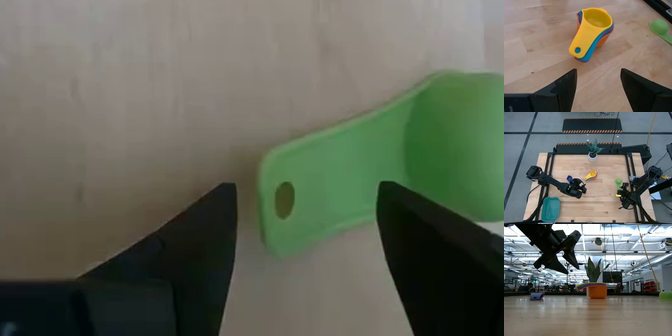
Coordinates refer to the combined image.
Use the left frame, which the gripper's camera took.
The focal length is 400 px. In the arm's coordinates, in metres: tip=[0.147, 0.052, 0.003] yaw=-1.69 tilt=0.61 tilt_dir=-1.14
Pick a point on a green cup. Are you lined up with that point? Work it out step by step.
Green cup: pixel (477, 146)
Spot straight below the gripper: (284, 192)
Gap right in the image: about 0.059 m
Gap up in the image: about 0.012 m
Image right, in the arm's axes = (cos(yaw), sin(yaw)) = (cos(-1.69), sin(-1.69)) = (-0.119, -0.993)
Image up, in the arm's axes = (-sin(yaw), cos(yaw)) = (0.993, -0.119)
Move = gap right * image right + gap up * image up = 0.059 * (-0.119, -0.993) + 0.012 * (0.993, -0.119) = (0.005, -0.060) m
Goal = tip + move = (0.147, 0.052) + (0.005, -0.060) = (0.152, -0.008) m
Length of the move = sqrt(0.005^2 + (-0.060)^2) = 0.060 m
Lined up (within 0.02 m)? 0.060 >= 0.02, so no
